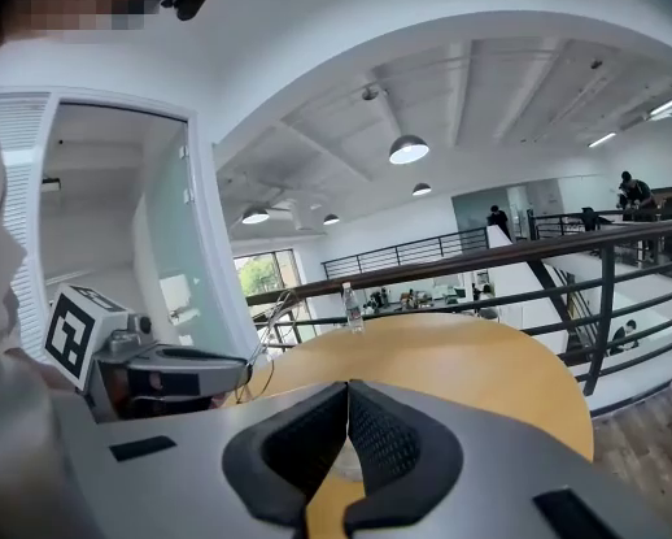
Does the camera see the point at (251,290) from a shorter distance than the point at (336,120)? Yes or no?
no
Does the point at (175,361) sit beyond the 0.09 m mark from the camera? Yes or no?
yes
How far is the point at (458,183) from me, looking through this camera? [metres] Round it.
5.0
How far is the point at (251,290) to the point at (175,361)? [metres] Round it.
5.8
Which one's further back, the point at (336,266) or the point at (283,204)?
point at (336,266)
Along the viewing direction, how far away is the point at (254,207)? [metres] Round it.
3.4
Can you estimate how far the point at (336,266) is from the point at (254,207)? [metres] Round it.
4.0
